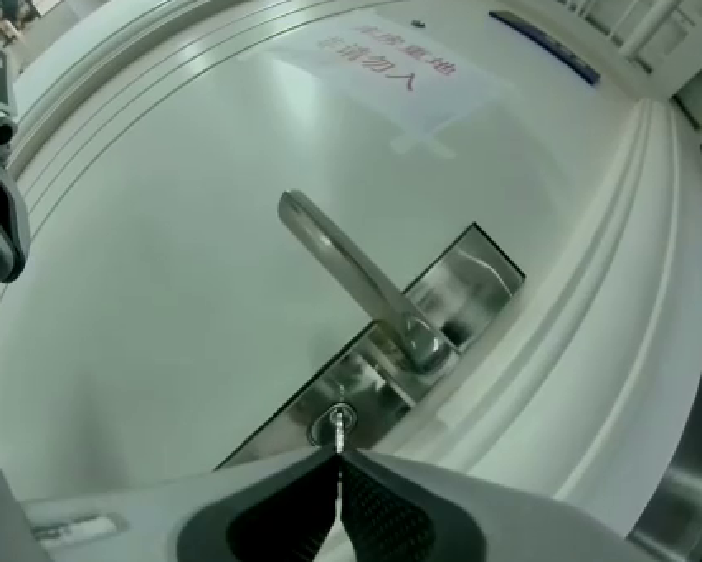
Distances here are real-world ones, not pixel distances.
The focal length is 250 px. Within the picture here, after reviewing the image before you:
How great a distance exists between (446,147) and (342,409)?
0.878 feet

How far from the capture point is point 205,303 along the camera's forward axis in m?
0.193

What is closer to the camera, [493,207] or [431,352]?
[431,352]

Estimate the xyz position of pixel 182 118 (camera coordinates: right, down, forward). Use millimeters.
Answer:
(-210, -216, 259)

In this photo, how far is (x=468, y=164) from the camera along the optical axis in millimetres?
239

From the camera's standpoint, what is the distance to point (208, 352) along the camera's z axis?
18.1cm

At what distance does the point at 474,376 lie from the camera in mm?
169

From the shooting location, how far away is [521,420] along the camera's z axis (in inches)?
5.32

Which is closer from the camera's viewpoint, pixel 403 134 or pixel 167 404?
pixel 167 404

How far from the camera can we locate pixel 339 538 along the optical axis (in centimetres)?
11.6

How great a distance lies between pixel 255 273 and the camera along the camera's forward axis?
0.660 ft

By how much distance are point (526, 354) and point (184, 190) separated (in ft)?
1.115

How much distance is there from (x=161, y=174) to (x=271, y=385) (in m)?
0.261

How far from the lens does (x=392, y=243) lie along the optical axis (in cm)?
21.1

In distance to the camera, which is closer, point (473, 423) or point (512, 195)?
point (473, 423)

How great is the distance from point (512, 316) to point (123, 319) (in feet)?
1.166

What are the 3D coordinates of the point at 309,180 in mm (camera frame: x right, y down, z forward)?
(-38, -94, 228)
